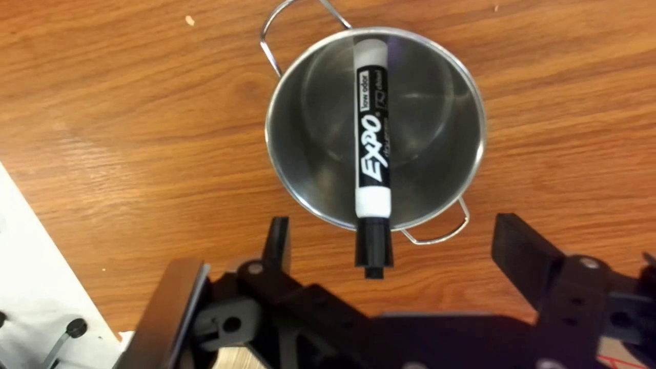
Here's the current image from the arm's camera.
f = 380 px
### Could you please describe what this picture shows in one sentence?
A black-and-white Expo marker rests across a shiny metal pot with two wire handles on a wooden surface, with the dark jaws of a gripper in the foreground.

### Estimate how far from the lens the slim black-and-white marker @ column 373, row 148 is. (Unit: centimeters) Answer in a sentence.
From where the picture was taken, the slim black-and-white marker @ column 373, row 148 is about 17.0 cm away.

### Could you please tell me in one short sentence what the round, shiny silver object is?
It is a metal pot.

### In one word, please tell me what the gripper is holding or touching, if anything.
Nothing

